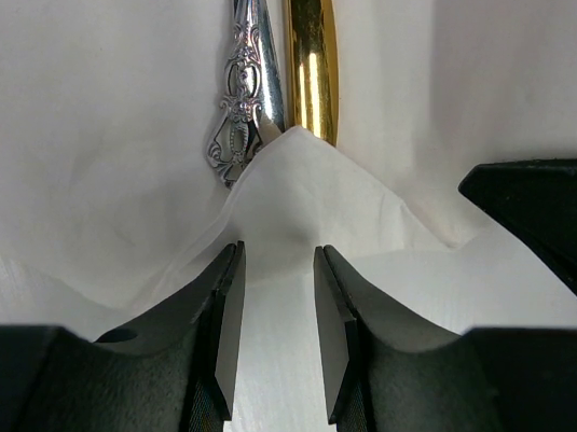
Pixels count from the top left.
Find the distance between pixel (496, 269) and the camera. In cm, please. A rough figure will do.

around 21 cm

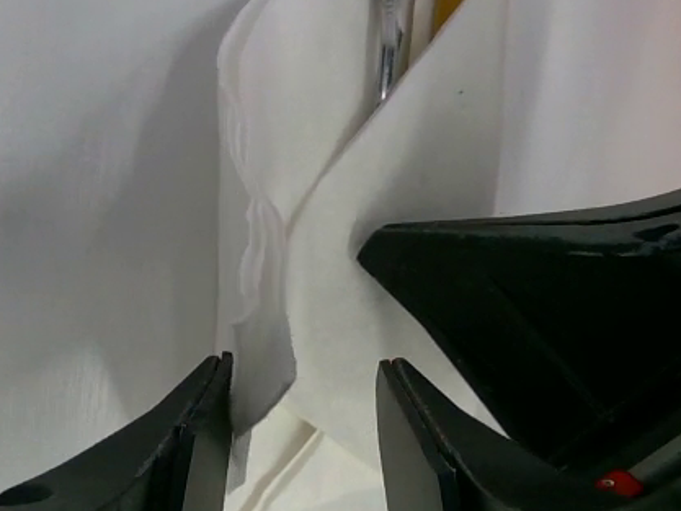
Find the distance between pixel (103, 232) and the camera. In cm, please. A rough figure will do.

around 15 cm

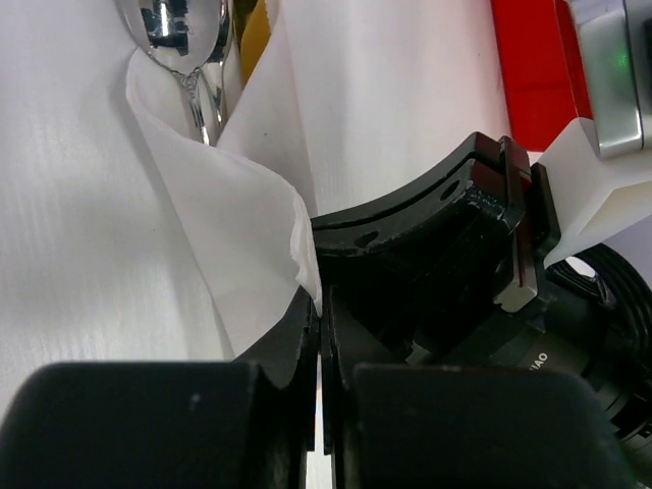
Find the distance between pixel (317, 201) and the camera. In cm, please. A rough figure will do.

around 23 cm

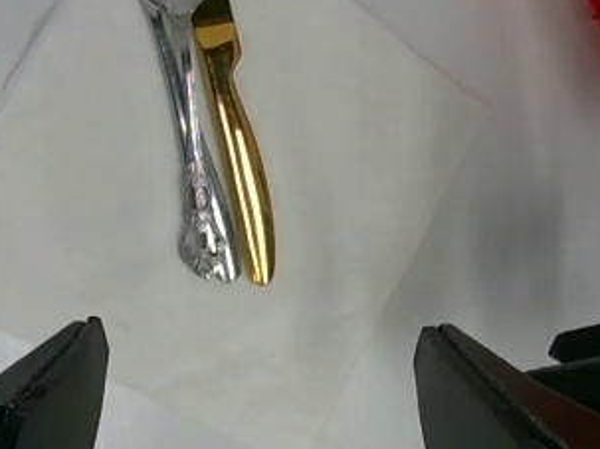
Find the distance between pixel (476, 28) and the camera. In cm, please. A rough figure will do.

around 39 cm

